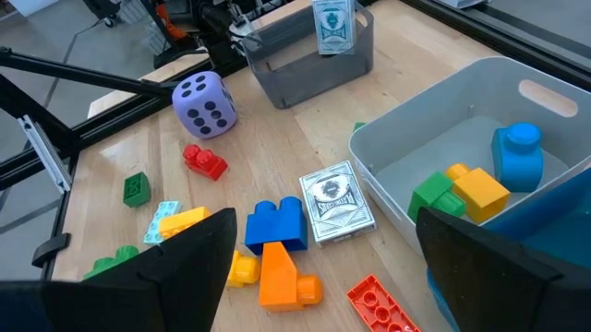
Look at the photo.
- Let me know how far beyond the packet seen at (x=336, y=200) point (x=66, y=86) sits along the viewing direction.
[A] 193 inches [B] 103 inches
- [B]
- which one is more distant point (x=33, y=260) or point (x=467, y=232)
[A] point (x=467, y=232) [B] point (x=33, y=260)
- [B]
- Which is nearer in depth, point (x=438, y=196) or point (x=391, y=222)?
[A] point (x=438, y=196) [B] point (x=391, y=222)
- [A]
